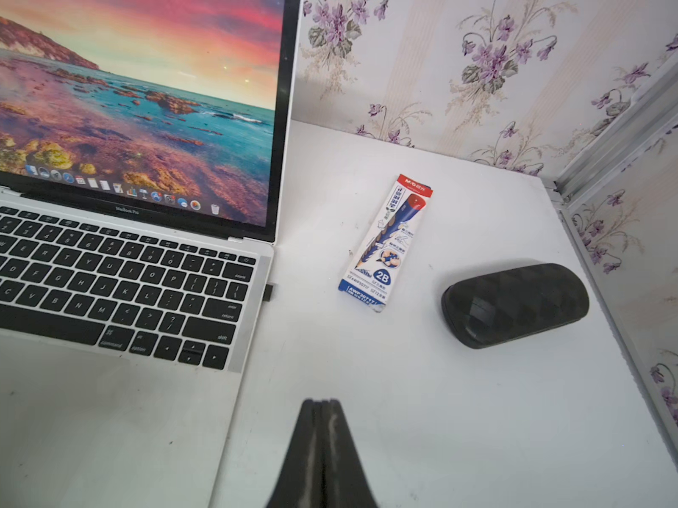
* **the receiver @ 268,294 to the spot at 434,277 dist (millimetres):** 178
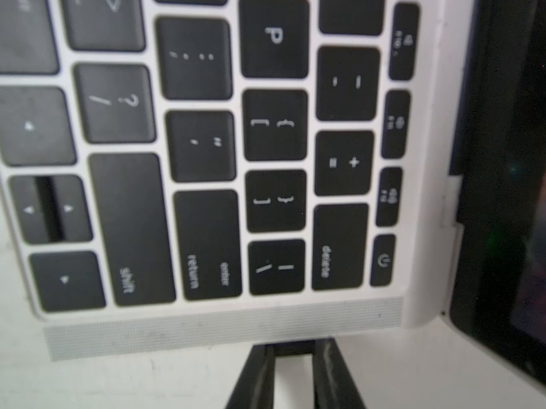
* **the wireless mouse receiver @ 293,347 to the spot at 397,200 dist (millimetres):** 53
